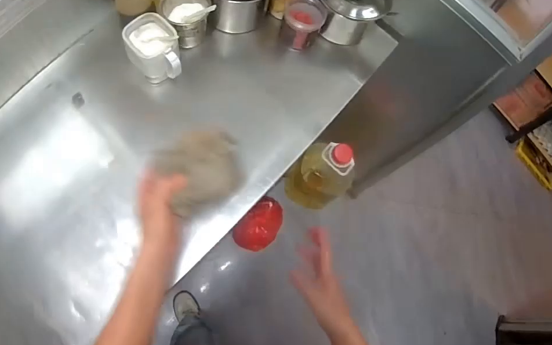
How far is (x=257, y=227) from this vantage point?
1.34m

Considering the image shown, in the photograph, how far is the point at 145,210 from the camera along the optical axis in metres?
0.39

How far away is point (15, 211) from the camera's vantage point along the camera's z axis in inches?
20.07

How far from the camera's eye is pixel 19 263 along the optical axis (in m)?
0.49

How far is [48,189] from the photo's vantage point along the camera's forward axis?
0.54 metres

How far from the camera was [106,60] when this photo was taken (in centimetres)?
64.1

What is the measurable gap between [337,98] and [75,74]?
1.948 ft

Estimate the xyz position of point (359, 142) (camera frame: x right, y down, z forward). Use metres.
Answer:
(0.335, -0.116, 1.410)

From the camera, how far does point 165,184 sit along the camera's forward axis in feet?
1.28

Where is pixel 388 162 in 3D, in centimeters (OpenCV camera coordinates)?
(49.2, -3.5, 150.3)

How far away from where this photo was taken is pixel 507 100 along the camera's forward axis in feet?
5.21

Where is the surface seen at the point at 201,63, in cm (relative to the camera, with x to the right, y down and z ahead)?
(-15.6, -23.0, 71.8)

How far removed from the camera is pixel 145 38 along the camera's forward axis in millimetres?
596

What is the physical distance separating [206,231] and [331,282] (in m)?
0.26

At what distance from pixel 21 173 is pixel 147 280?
356 millimetres
